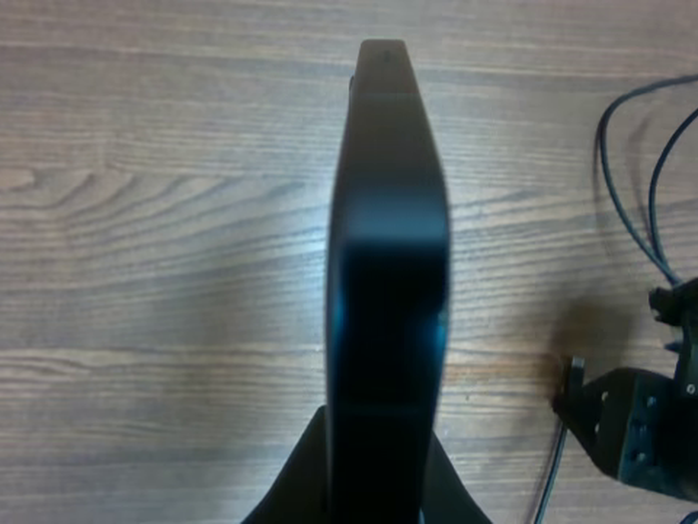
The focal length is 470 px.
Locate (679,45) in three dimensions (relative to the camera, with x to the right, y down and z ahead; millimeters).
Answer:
(285, -186, 401)

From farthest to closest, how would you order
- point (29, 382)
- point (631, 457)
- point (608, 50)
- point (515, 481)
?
point (608, 50) → point (515, 481) → point (29, 382) → point (631, 457)

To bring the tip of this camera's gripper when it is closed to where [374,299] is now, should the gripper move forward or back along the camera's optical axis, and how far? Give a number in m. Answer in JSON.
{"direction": "back", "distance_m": 0.048}

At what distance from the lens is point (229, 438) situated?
33.7 centimetres

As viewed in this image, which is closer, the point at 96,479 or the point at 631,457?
the point at 631,457

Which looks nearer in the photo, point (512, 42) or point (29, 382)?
point (29, 382)

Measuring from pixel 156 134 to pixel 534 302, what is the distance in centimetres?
31.3

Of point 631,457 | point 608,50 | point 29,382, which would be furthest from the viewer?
point 608,50

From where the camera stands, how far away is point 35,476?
1.044 ft

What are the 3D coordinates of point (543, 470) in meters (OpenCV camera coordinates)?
(0.153, 0.164, 0.369)

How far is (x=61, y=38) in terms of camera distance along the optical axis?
0.334m

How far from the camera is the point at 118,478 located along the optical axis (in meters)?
0.325

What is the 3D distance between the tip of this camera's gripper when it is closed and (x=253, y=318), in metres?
0.257

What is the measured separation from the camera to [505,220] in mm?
373

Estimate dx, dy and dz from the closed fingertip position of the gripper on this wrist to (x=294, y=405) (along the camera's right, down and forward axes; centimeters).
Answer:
(-3.9, 7.0, 24.9)

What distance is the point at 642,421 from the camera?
26.9cm

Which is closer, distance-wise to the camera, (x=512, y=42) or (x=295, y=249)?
(x=295, y=249)

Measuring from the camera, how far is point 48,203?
327 millimetres

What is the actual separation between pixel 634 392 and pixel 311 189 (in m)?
0.247

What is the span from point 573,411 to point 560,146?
207 millimetres

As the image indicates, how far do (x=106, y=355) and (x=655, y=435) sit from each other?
0.352 meters

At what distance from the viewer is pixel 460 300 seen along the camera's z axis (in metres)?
0.365

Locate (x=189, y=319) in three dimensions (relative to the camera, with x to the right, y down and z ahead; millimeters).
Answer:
(-113, 41, 337)

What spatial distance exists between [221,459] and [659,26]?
1.635 ft

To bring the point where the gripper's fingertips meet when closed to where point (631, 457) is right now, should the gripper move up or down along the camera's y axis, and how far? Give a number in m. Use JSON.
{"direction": "down", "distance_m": 0.077}

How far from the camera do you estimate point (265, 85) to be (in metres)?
0.352

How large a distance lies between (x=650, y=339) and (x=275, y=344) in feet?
1.003
